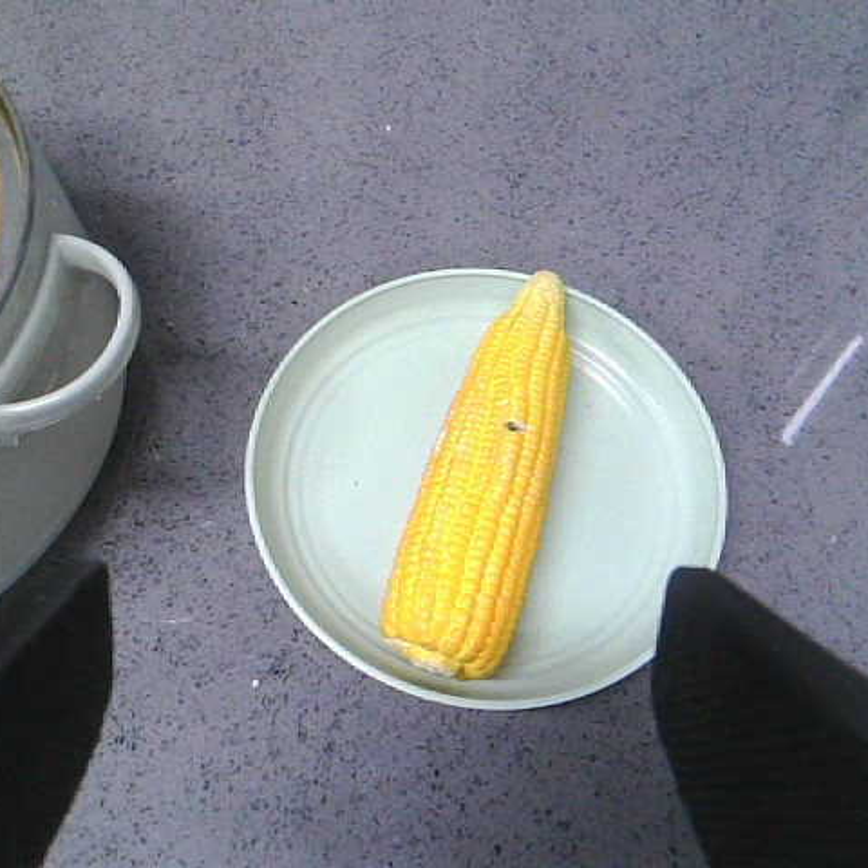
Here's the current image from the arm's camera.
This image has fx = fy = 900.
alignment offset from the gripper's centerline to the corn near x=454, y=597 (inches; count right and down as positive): [1, 4]
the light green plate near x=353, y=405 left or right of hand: left
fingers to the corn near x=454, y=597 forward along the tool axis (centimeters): 17
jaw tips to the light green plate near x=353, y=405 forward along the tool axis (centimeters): 27
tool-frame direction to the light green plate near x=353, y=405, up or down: down
